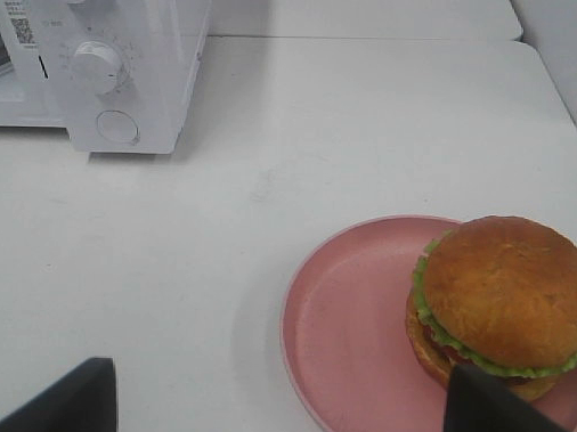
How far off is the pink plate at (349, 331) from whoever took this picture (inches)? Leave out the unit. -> 16.0
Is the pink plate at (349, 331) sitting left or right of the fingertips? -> right
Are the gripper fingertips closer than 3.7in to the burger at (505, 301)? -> no
